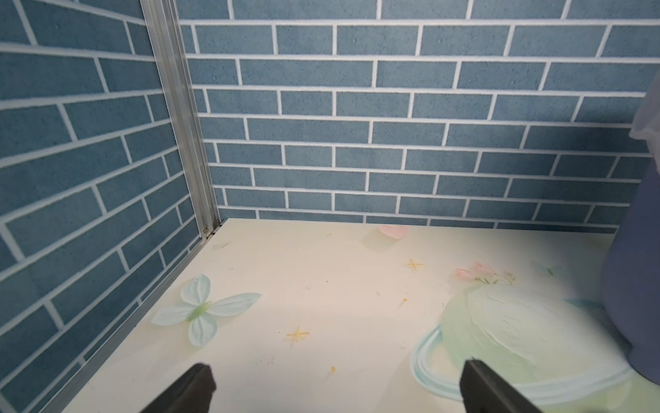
(1) how far behind the spot at pixel <108, 11>, depth-wise, is the spot at pixel <609, 135>? In cm, please. Tell me briefly.
Solution: The gap is 6.6 cm.
(2) From this vantage point, how far off is the spot at pixel <279, 157>? In cm, please. Tell me briefly.
Solution: 46.0 cm or so.
(3) How far do you reckon the spot at pixel <353, 379> is from the spot at pixel <609, 135>? In cm, please. Tell me briefly.
Solution: Looks like 51.8 cm.
(4) Compute the depth of the spot at pixel <353, 379> in camera coordinates. In cm, please. Tell me briefly.
Solution: Close to 23.0 cm.
(5) Please tell me whether the spot at pixel <268, 312> or the spot at pixel <209, 68> is farther from the camera. Tell me briefly.
Solution: The spot at pixel <209, 68> is the more distant one.
(6) Find the distance between the spot at pixel <279, 157> and the spot at pixel <209, 68>. In cm, please. Tell me briefly.
Solution: That's roughly 16.0 cm.
